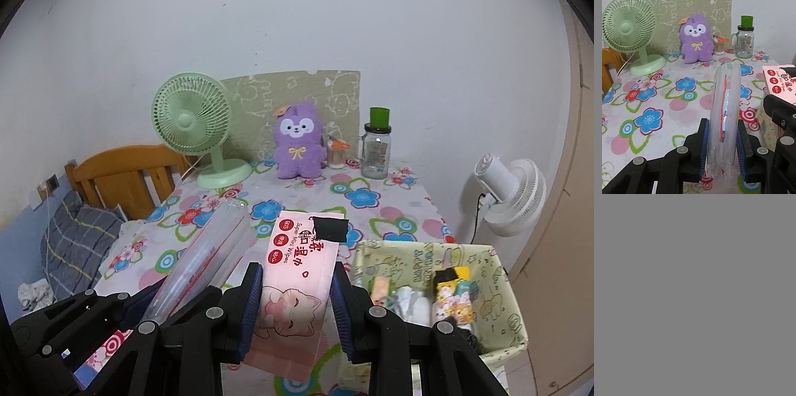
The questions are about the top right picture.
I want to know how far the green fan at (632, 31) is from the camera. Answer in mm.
390 millimetres.
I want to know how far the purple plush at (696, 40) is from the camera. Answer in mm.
571 millimetres.
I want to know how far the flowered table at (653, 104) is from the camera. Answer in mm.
389 millimetres.
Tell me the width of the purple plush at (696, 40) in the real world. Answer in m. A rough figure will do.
0.14 metres.
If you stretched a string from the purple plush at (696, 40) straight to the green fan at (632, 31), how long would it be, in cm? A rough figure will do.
27 centimetres.
